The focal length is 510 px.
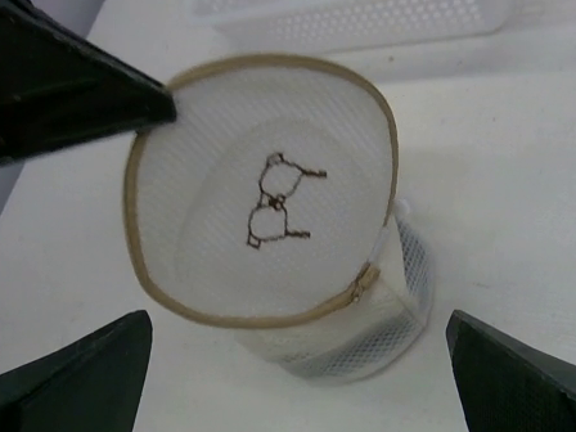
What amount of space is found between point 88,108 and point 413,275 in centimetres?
27.6

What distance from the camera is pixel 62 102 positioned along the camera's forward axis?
0.717ft

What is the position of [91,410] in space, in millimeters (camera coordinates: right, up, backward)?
(-42, -42, -106)

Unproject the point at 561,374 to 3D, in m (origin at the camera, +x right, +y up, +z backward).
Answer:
(0.051, -0.030, -0.091)

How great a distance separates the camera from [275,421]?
40.6 cm

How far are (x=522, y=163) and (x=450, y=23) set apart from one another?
146 millimetres

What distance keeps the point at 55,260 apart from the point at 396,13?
496 mm

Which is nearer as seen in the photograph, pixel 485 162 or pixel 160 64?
pixel 485 162

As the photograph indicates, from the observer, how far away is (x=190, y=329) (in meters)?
0.490

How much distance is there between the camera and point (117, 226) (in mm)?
611

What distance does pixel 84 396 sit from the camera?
10.3 cm

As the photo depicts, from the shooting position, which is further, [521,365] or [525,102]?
[525,102]

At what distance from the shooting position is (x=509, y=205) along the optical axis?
15.28 inches

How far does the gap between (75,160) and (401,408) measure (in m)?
0.569

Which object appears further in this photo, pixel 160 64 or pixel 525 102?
pixel 160 64

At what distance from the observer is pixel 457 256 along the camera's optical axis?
391 mm

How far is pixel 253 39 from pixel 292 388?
0.361m

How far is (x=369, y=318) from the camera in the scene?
0.342 meters

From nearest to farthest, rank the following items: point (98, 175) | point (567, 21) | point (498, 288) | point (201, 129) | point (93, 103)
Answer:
1. point (93, 103)
2. point (201, 129)
3. point (498, 288)
4. point (567, 21)
5. point (98, 175)

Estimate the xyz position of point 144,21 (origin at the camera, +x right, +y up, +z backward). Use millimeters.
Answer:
(-216, 293, -784)

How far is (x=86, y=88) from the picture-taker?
0.716 feet

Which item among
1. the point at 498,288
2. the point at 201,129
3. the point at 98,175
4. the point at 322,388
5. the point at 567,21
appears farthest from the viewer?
the point at 98,175
